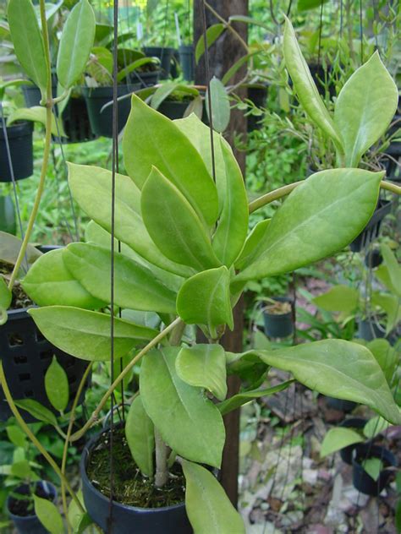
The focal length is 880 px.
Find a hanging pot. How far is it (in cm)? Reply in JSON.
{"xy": [364, 476], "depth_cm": 206.2}
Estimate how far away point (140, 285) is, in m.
0.965
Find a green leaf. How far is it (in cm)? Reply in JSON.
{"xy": [316, 221], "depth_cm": 87.4}
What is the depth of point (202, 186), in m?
0.894
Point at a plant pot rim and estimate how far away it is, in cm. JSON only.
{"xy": [104, 497], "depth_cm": 98.2}
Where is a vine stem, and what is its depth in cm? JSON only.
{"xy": [123, 377], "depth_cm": 96.2}
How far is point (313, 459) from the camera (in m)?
2.402
